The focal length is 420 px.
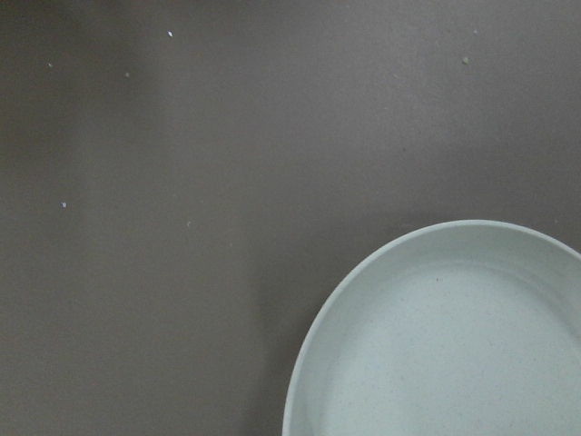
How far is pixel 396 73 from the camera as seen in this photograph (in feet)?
0.829

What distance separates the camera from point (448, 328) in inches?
8.37

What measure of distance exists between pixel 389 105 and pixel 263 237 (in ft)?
0.356

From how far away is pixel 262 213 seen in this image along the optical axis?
0.219 m

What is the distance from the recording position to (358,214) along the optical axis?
227mm

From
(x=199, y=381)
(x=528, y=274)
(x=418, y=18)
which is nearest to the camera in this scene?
(x=199, y=381)

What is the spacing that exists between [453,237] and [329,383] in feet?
0.302

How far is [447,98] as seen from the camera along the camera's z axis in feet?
0.835

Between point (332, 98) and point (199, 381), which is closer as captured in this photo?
point (199, 381)

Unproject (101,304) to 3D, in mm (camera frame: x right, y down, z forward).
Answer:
(-88, 39, 195)

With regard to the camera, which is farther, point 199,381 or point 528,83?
point 528,83

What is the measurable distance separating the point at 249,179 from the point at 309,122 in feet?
0.158

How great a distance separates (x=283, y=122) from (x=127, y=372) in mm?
148

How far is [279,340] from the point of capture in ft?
0.672

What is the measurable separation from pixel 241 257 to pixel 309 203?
46mm

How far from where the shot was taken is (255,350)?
20.2cm

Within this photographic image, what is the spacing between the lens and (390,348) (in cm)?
20.6

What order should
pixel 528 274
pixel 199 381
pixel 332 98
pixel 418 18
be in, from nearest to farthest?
pixel 199 381
pixel 528 274
pixel 332 98
pixel 418 18

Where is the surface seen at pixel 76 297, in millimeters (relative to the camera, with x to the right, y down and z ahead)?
(-99, 35, 194)

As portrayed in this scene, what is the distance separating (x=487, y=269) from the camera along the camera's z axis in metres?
0.218

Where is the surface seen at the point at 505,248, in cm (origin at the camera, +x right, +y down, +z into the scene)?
(10.8, 1.4, 21.2)

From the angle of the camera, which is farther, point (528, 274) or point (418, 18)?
point (418, 18)

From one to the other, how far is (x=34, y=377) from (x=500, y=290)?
0.227 metres
